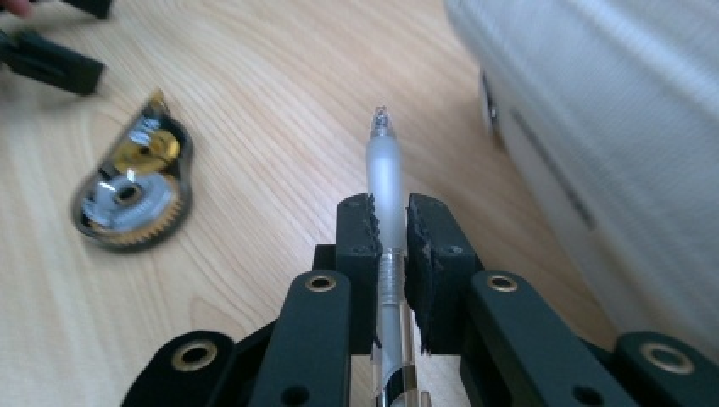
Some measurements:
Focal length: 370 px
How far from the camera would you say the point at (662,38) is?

0.072 meters.

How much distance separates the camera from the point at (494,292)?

0.068 meters.

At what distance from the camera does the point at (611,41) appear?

0.082 meters.

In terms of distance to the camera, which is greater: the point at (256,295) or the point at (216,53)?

The point at (216,53).

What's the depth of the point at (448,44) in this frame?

0.249 meters.

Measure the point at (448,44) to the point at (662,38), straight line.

0.192 meters.

